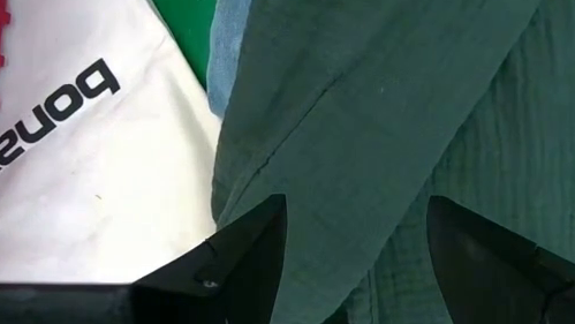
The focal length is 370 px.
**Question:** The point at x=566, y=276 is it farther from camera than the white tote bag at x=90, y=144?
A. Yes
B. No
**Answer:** B.

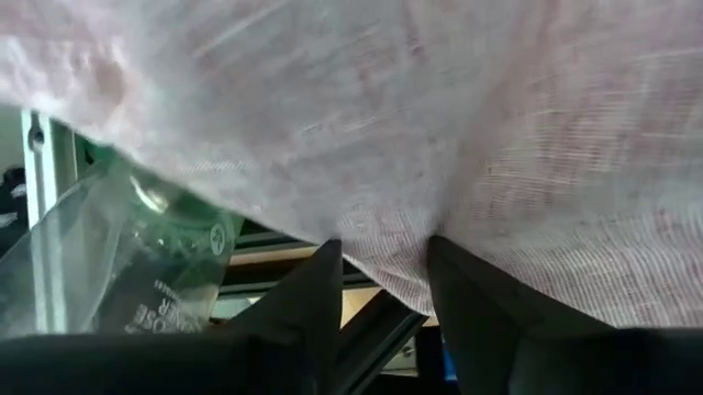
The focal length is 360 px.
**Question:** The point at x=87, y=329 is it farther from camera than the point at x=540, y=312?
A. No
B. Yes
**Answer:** B.

